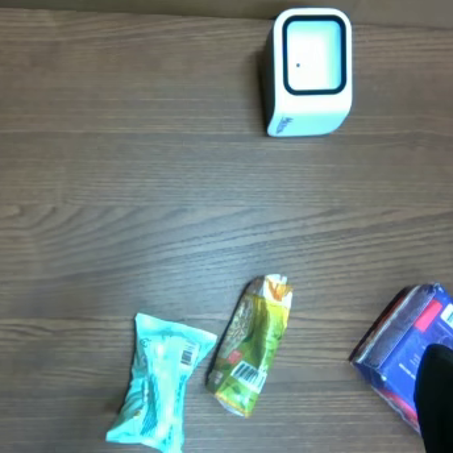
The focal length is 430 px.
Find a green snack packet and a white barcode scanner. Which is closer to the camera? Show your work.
Green snack packet: at (244, 360), depth ~ 41.4 cm
White barcode scanner: at (306, 59), depth ~ 46.6 cm
Depths: 41.4 < 46.6
Closer: green snack packet
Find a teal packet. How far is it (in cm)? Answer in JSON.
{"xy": [174, 345], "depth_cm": 43.1}
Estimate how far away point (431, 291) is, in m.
0.44
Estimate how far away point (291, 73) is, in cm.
46.6
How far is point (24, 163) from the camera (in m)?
0.49
